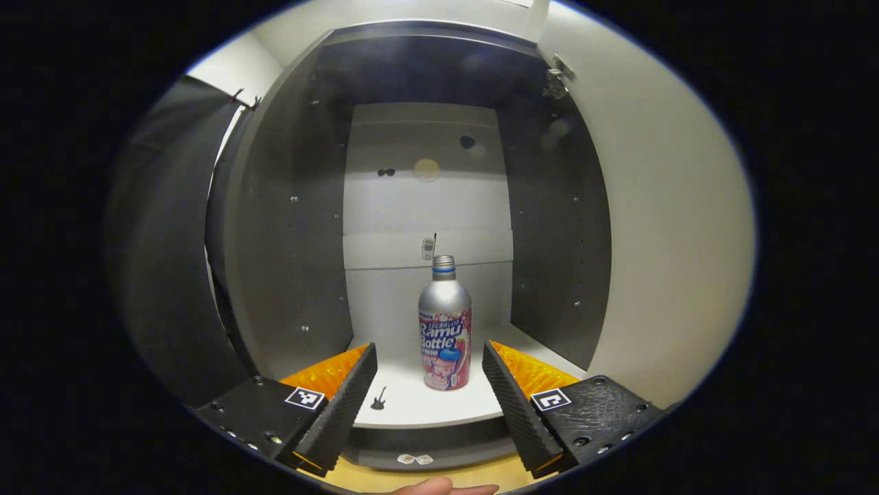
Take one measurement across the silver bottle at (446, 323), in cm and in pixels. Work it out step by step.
Actual size ≈ 6.0 cm
Endpoints: (419, 323), (472, 323)
Apparent size = 472 - 419 = 53 px
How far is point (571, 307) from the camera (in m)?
0.266
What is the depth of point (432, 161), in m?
0.424
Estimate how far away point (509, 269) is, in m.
0.440
